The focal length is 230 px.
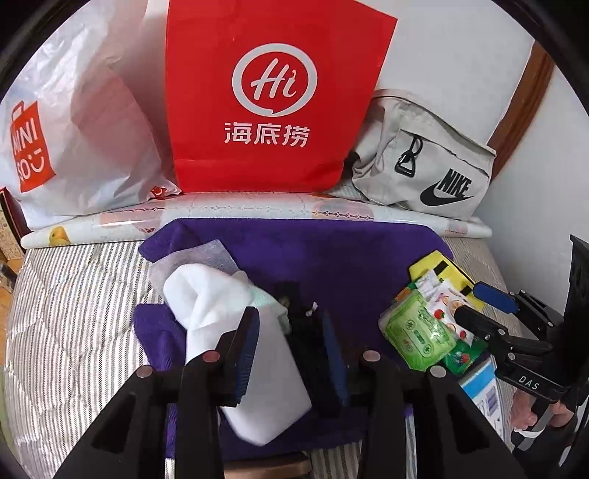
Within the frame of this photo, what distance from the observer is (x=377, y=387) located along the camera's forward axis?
6.0cm

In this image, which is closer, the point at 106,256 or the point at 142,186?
the point at 106,256

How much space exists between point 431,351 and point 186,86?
0.356 metres

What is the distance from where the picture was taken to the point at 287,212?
240mm

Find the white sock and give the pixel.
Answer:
(220, 331)

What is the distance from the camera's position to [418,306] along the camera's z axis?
0.614 ft

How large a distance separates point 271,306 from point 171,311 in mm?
77

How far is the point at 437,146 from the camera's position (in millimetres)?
256

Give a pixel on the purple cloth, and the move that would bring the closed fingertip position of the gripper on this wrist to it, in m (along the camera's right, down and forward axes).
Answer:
(350,258), offset (0.071, -0.032, 0.131)

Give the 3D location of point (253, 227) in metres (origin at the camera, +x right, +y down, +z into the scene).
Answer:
(-0.038, -0.029, 0.227)

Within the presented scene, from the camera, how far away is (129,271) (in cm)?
20.0

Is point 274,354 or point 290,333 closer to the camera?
point 274,354

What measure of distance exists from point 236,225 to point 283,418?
6.95 inches

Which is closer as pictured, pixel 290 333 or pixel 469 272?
pixel 290 333

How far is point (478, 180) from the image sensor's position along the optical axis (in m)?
0.301

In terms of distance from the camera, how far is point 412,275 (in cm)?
25.4

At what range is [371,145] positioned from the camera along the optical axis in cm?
28.2

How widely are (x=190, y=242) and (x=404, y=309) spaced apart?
8.44 inches

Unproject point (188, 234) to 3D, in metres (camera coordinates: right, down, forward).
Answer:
(-0.098, -0.020, 0.200)
